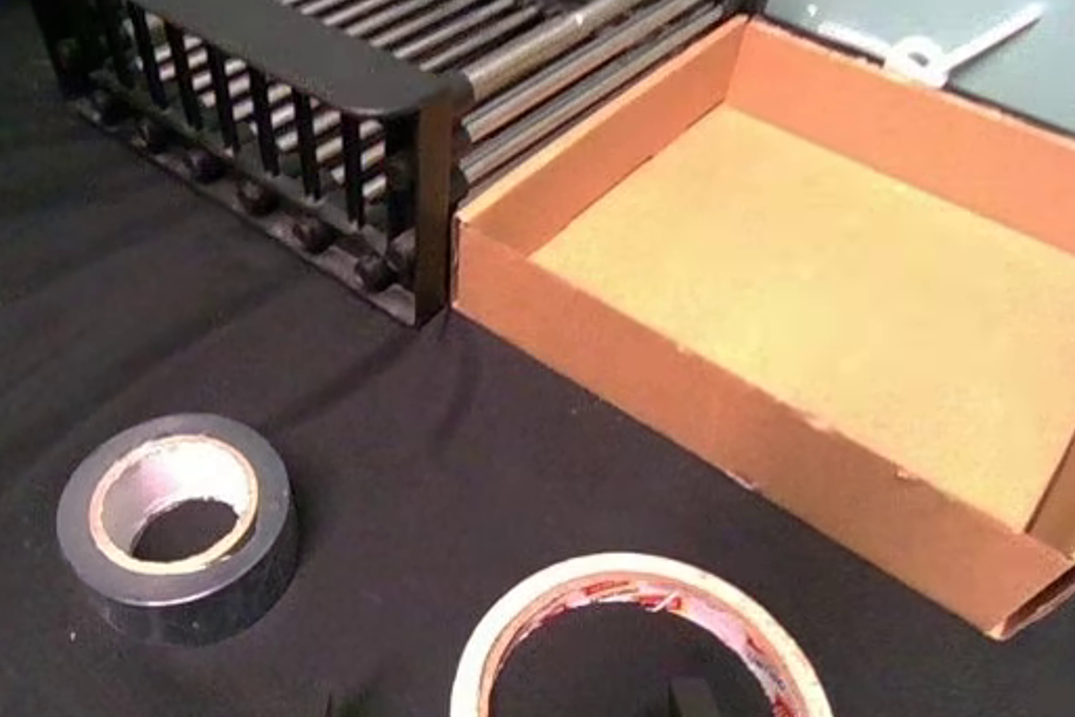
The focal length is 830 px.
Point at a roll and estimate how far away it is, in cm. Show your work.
Position in the image: (200, 598)
Opposite edges: (82, 581), (288, 478)
Apparent size = √((288 - 82)² + (581 - 478)²) = 230 px
Real size ≈ 5.5 cm
Distance from the camera = focal length · real size / apparent size = 830 · 5.5 / 230 = 19.8 cm
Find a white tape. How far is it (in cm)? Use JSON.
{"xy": [661, 583], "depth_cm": 22.2}
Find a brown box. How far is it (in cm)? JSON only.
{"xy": [851, 279], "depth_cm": 31.3}
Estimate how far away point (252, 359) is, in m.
0.27
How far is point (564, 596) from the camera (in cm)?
22.0
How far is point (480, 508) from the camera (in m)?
0.24
